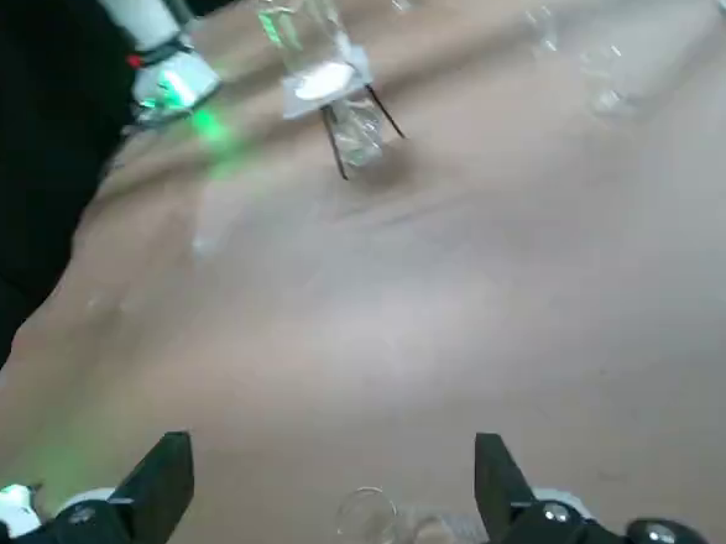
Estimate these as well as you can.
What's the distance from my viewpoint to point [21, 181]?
35.4 inches from the camera.
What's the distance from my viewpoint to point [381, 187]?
26.7 inches from the camera.
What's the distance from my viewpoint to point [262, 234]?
28.2 inches from the camera.
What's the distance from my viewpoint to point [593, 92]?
25.0 inches from the camera.
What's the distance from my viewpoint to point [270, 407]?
20.1 inches from the camera.
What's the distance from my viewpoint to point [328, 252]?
24.9 inches from the camera.
